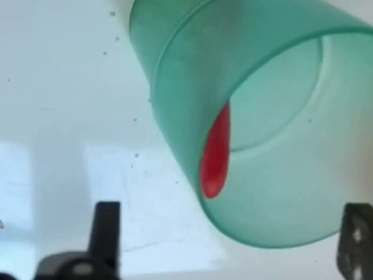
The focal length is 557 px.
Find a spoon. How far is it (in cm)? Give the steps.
Position in the image: (216, 156)
Edge pixels: (211, 198), (220, 111)
Size in the image = sqrt((220 - 211)^2 + (198 - 111)^2) = 87 px
Real size: about 2.9 cm
Distance = focal length * real size / size in the image = 557 * 2.9 / 87 = 18.6 cm
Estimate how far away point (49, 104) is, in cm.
31.4
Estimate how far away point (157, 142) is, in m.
0.35
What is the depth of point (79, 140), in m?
0.33
